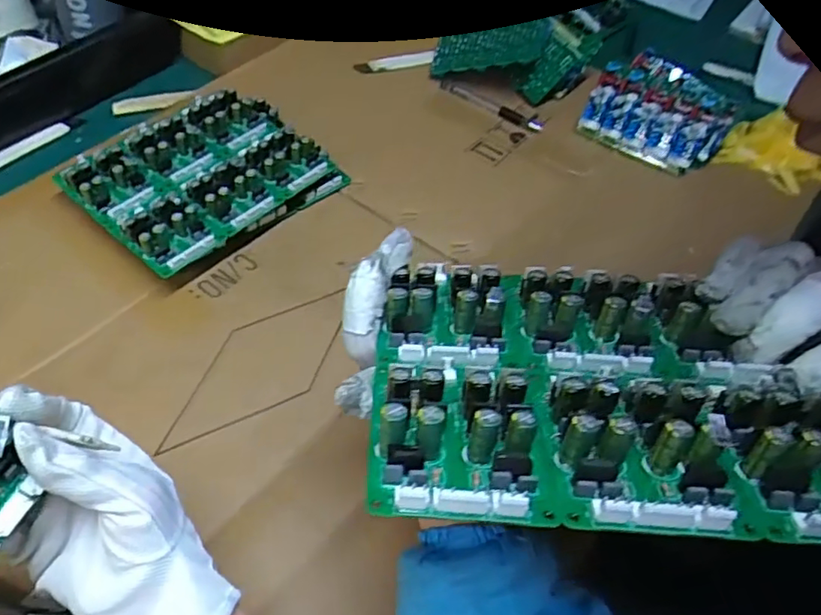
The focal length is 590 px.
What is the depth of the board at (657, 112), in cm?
63.4
